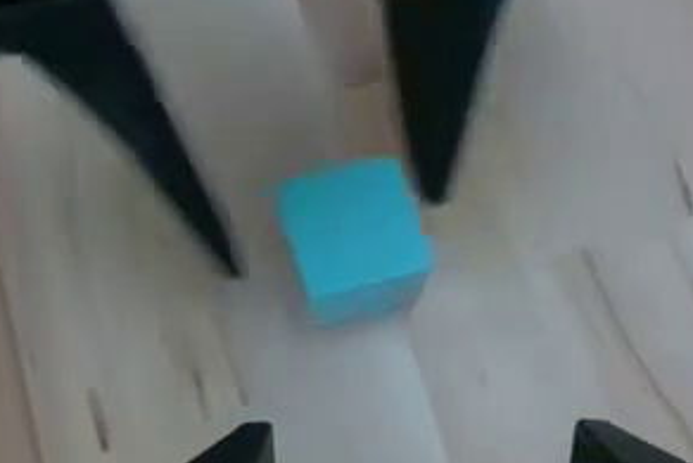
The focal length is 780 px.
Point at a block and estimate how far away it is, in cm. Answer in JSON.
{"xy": [352, 238], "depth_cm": 17.6}
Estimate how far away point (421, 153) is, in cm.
18.4
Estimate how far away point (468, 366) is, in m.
0.200
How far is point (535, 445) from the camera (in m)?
0.195
